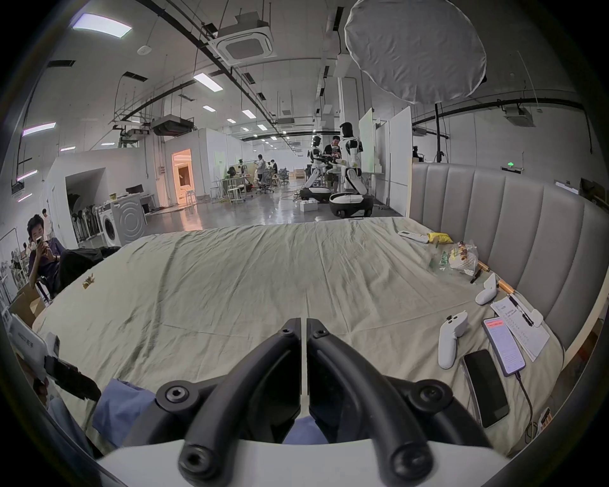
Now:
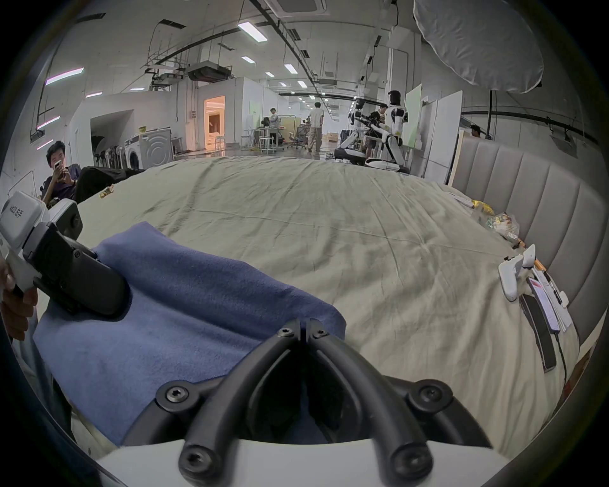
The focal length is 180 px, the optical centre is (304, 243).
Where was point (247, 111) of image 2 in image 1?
[213, 162]
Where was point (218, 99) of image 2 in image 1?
[185, 152]
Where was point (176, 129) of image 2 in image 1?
[148, 186]
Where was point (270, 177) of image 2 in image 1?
[221, 268]
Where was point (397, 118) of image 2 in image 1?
[352, 150]
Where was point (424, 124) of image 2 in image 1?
[381, 146]
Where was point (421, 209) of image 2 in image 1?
[361, 278]
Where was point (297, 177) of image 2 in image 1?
[246, 264]
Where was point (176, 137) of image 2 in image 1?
[149, 194]
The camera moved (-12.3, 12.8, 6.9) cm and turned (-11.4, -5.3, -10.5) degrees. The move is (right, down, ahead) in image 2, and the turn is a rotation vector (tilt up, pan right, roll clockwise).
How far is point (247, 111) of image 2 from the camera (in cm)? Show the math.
Same point in image 1: (213, 162)
Lens distortion: too large to triangulate
Estimated depth ≈ 530.6 cm
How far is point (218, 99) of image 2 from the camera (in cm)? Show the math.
Same point in image 1: (185, 152)
Lens distortion: too large to triangulate
Estimated depth ≈ 486.5 cm
